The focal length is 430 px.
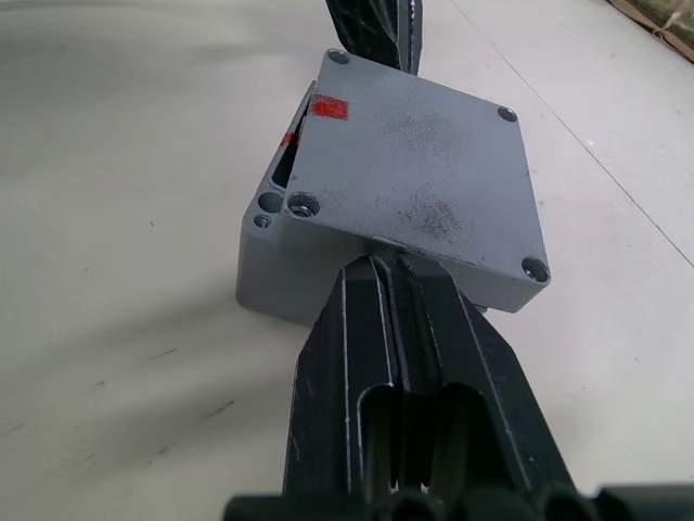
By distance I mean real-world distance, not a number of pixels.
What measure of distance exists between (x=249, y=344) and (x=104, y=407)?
39 millimetres

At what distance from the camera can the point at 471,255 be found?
0.335ft

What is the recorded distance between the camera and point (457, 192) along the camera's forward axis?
114 millimetres

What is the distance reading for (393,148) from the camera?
118 millimetres

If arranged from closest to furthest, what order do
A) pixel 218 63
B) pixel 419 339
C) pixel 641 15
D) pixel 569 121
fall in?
1. pixel 419 339
2. pixel 218 63
3. pixel 569 121
4. pixel 641 15

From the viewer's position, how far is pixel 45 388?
0.102 m

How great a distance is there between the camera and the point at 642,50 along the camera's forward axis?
0.394 m

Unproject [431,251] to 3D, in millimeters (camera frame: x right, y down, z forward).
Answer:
(19, -2, 99)

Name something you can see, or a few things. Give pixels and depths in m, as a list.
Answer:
- box (266, 203): 0.110 m
- lid (419, 173): 0.114 m

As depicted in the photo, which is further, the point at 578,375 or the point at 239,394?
the point at 578,375

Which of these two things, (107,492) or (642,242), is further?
(642,242)

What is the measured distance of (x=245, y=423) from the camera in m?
0.111

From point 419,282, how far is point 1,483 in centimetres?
9.8

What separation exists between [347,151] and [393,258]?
0.107 ft

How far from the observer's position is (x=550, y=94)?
28.3 cm

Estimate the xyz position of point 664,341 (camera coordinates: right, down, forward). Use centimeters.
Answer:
(13.0, 3.4, 17.4)

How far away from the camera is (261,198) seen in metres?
0.107

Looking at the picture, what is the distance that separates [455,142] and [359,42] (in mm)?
60
